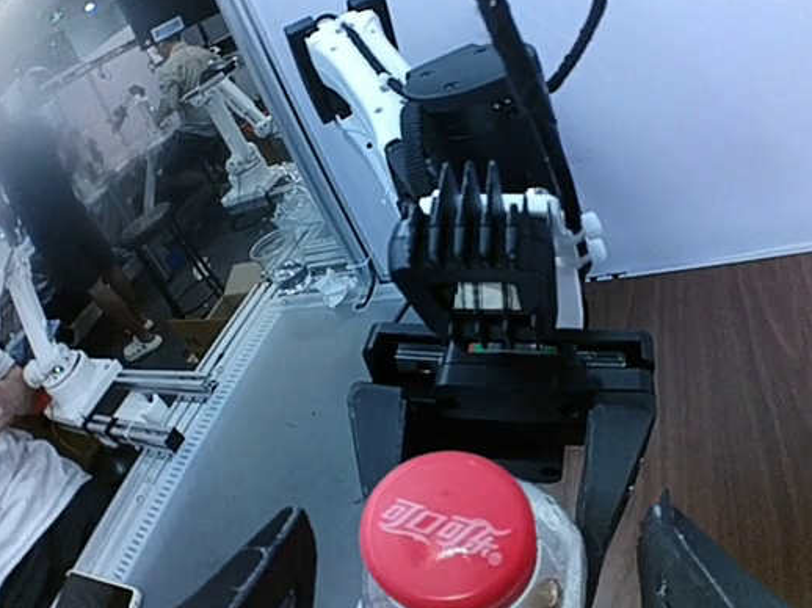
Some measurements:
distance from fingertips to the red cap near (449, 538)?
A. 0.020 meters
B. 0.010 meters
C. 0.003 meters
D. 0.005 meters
A. 0.020 meters
